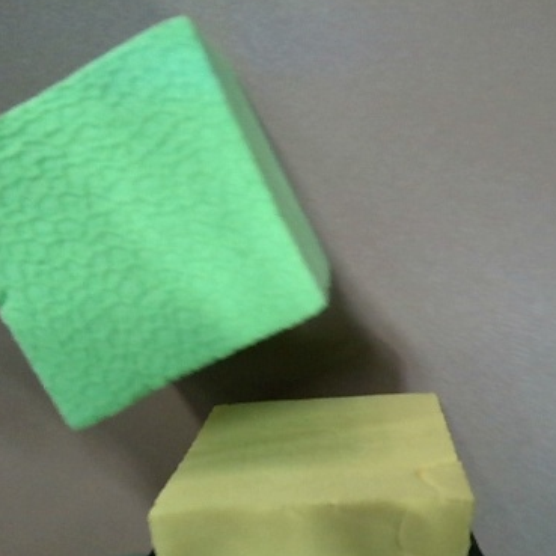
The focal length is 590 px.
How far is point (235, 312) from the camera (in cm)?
11.4
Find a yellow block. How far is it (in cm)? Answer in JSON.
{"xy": [305, 546], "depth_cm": 11.3}
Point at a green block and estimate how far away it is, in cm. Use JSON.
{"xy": [118, 281], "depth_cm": 11.2}
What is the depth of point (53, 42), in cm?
15.6
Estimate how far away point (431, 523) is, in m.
0.111
